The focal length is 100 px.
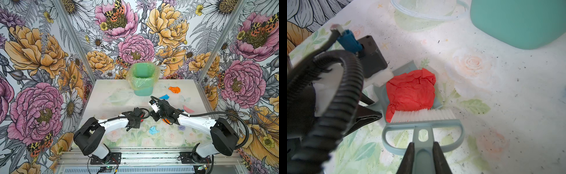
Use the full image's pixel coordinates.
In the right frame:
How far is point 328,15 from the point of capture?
41.5 centimetres

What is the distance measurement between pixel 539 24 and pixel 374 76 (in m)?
0.260

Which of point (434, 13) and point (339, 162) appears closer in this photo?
point (339, 162)

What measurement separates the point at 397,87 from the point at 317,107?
11.3 centimetres

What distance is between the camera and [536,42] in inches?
7.20

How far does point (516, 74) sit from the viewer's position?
192mm

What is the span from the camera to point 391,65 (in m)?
0.260

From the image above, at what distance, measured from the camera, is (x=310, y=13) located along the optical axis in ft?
1.251

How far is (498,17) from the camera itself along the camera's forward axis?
0.187 meters

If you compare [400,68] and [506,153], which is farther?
[400,68]

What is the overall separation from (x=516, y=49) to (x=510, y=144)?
0.590 feet

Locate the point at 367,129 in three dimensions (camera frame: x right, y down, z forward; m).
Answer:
(-0.126, 0.077, 0.217)

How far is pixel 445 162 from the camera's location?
6.2 cm

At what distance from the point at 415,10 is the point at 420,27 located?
7.5 centimetres

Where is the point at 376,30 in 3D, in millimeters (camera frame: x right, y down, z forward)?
(-153, -187, 316)

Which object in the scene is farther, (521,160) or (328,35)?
(328,35)

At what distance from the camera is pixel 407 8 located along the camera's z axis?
1.053ft
